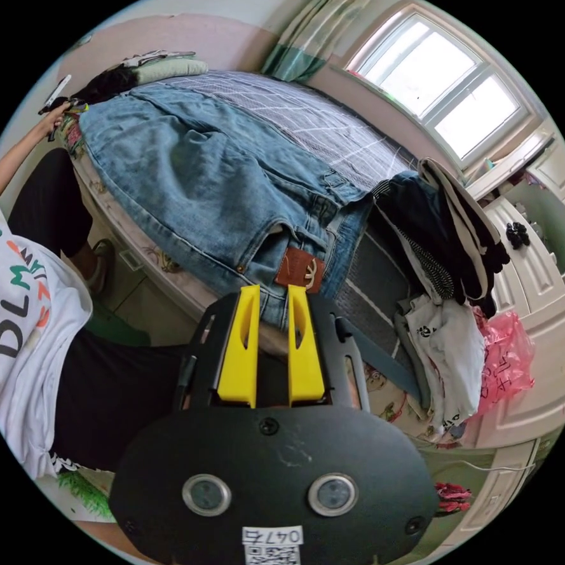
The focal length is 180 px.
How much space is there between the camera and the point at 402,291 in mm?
371

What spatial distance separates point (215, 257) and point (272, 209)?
10.2 cm

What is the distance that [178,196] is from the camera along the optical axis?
0.217 metres

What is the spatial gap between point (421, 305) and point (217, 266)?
0.404 metres

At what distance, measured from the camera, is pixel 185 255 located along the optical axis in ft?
0.643

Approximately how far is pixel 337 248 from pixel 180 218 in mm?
258

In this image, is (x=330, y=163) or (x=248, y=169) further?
(x=330, y=163)

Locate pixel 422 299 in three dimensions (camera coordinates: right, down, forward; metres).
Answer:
(0.315, 0.034, 0.327)

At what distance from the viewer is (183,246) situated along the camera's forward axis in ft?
0.639

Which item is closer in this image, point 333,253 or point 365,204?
point 333,253

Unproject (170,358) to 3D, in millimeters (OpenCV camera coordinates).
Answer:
(-142, 95, 187)

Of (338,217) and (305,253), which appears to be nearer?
(305,253)

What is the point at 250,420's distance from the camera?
44 millimetres

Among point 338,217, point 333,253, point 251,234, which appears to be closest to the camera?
point 251,234

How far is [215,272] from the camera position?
0.205 m

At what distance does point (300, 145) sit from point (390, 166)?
2.404ft

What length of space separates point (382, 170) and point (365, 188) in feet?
1.238

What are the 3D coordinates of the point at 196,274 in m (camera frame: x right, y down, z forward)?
(-0.105, -0.010, 0.204)

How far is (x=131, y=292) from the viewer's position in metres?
0.551

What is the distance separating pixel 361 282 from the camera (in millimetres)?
323

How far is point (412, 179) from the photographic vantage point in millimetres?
259

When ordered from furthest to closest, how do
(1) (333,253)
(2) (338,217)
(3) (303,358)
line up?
(2) (338,217), (1) (333,253), (3) (303,358)

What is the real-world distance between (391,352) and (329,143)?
0.742 metres
